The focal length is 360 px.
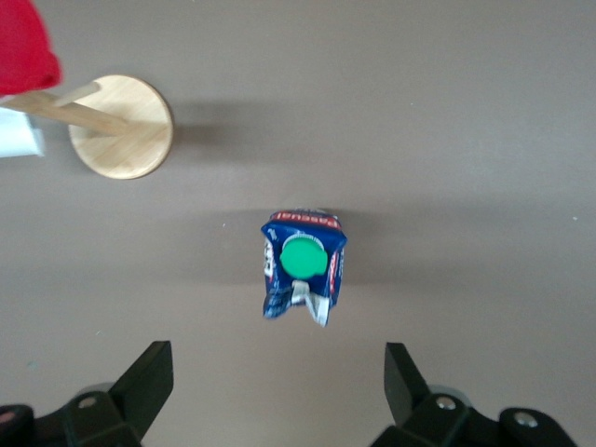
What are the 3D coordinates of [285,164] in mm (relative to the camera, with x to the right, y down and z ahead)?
(-19, -79, 451)

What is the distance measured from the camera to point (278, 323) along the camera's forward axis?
0.48 metres

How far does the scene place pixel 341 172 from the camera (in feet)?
1.48

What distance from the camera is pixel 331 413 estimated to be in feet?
1.62

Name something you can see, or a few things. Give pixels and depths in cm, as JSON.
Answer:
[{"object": "milk", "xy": [304, 259], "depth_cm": 27.3}]

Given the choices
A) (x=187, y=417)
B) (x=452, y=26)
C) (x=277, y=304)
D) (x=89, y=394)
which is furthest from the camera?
(x=187, y=417)

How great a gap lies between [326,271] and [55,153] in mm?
394

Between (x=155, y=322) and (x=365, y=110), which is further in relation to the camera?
(x=155, y=322)

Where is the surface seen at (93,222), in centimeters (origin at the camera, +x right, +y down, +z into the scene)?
(-26.7, -0.7, 46.2)

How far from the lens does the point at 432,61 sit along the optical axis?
1.421 ft

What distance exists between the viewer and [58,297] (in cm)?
47.6

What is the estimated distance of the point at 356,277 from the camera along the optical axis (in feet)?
1.54

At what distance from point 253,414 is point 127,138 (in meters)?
0.40

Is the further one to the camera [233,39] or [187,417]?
[187,417]

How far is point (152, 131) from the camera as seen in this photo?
1.433 ft

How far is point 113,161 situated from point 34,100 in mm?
159

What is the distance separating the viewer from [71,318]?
1.574ft

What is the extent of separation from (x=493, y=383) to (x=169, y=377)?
485mm
